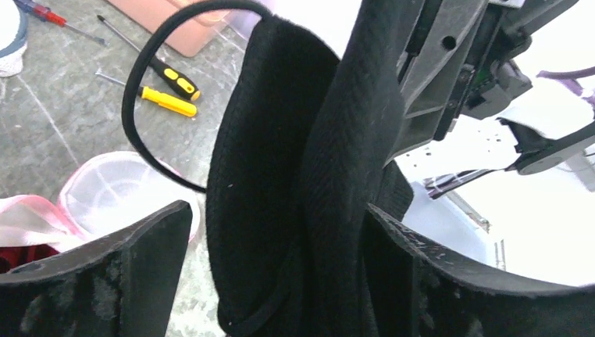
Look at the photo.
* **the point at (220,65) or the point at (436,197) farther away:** point at (436,197)
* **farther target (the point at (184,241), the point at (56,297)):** point at (184,241)
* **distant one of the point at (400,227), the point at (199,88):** point at (199,88)
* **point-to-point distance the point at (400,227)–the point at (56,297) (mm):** 92
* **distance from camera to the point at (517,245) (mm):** 912
